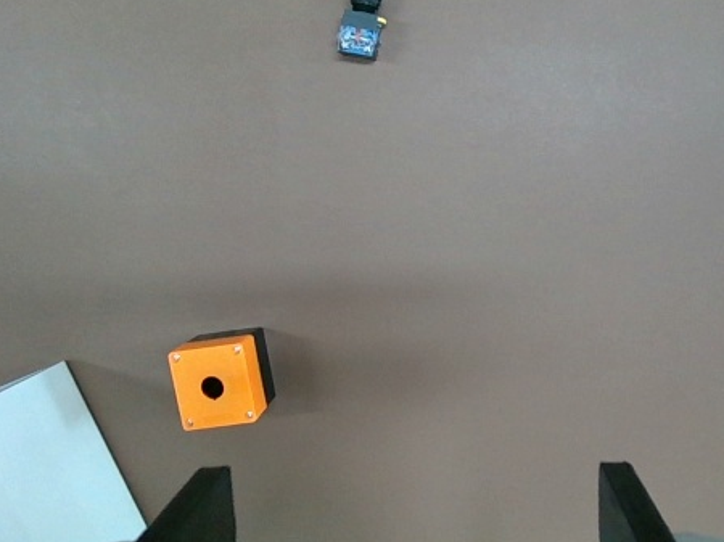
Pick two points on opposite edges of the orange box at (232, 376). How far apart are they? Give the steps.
Real span: about 8.8 cm
Opposite edges: (175, 388), (269, 370)
Span in the image = sqrt((269 - 175)^2 + (388 - 370)^2) = 96 px
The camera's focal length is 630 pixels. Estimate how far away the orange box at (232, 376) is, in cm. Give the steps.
Distance = focal length * real span / span in the image = 630 * 8.8 / 96 = 57.8 cm
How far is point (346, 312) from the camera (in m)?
0.64
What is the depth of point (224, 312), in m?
0.64
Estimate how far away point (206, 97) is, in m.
0.61
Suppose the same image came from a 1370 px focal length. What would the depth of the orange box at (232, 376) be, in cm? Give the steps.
Distance = focal length * real span / span in the image = 1370 * 8.8 / 96 = 125.6 cm
